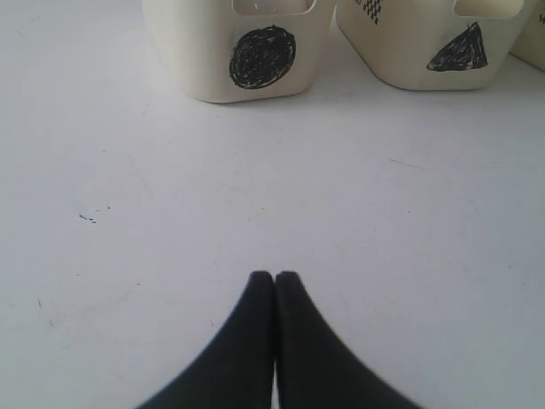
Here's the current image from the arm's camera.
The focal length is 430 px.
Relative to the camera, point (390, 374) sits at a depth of 0.27 m.
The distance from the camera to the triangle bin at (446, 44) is 0.51 m.
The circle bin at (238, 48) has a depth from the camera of 0.43 m.
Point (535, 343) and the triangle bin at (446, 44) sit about 0.35 m from each other.
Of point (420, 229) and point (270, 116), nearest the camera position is point (420, 229).
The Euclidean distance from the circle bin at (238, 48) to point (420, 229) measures 0.25 m.
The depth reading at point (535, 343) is 0.30 m.
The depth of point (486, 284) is 0.34 m.
